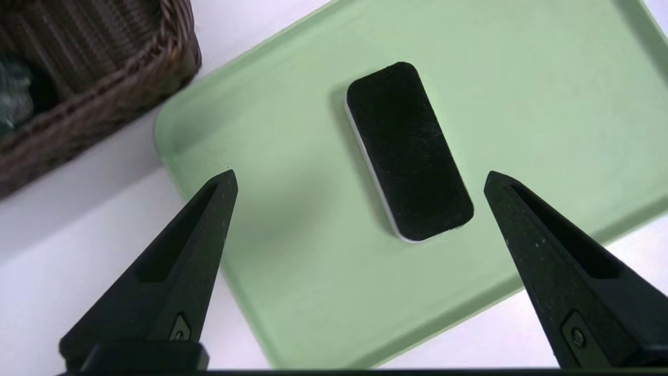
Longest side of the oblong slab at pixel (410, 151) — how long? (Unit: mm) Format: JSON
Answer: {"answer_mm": 124}
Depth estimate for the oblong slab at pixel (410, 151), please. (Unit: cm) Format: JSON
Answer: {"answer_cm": 23.8}
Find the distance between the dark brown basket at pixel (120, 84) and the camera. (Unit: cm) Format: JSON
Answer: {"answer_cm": 18.6}
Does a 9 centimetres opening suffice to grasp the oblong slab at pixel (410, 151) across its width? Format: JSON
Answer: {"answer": true}
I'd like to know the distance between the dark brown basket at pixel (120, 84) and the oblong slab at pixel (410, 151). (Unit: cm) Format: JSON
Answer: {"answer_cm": 18.4}
